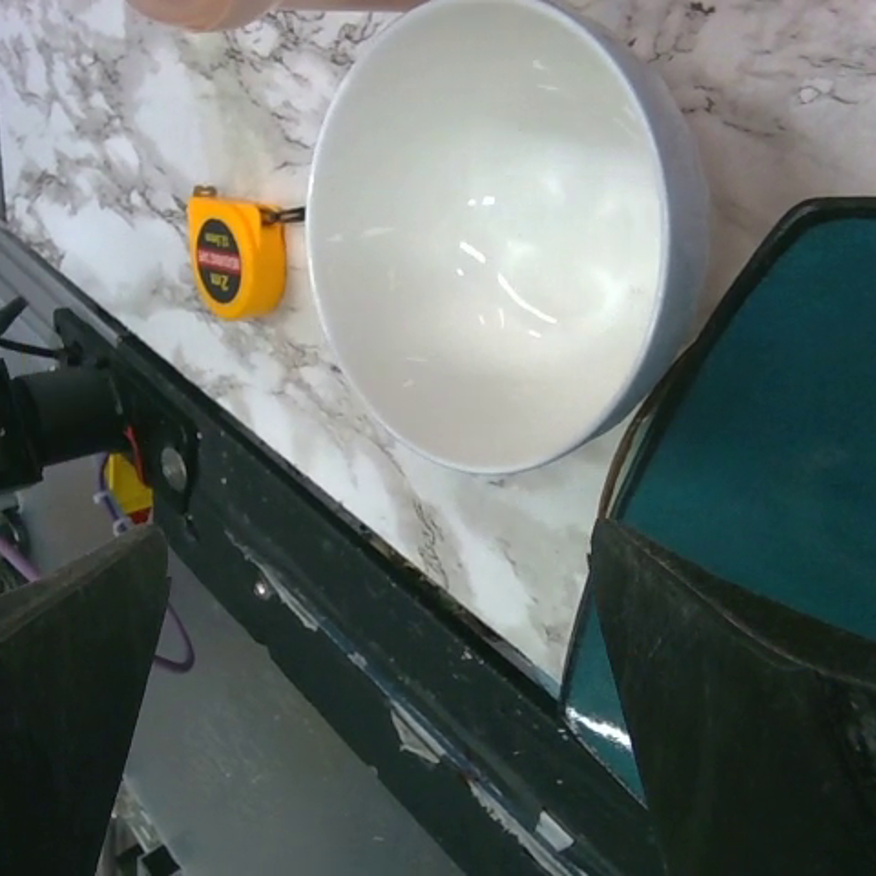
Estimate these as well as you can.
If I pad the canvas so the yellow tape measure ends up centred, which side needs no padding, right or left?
Right
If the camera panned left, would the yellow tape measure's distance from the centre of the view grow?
No
